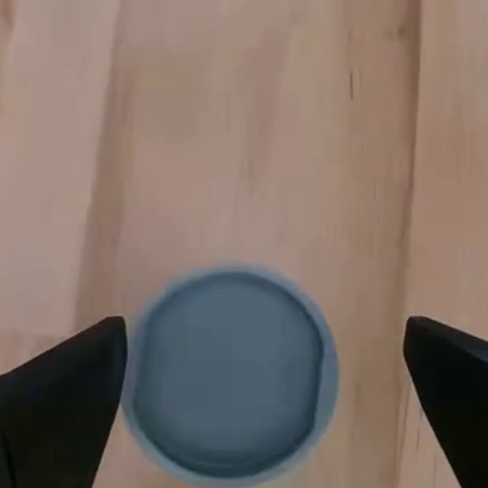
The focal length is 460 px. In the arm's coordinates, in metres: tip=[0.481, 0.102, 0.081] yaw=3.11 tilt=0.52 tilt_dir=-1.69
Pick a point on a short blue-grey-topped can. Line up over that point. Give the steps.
Short blue-grey-topped can: pixel (230, 386)
Where the gripper would land: (257, 330)
Error right in the image ≈ -0.007 m
Error up in the image ≈ -0.016 m
Image right, in the arm's axes = (cos(yaw), sin(yaw)) = (cos(3.11), sin(3.11)) = (-1.000, 0.032)
Image up, in the arm's axes = (-sin(yaw), cos(yaw)) = (-0.032, -1.000)
Move = error right × image right + error up × image up = -0.007 × (-1.000, 0.032) + (-0.016) × (-0.032, -1.000) = (0.008, 0.016) m
Goal = tip + move = (0.481, 0.102) + (0.008, 0.016) = (0.489, 0.118) m
Distance to move = √(0.008² + 0.016²) = 0.018 m
Already lined up (within 0.02 m)? 0.018 < 0.02, so yes
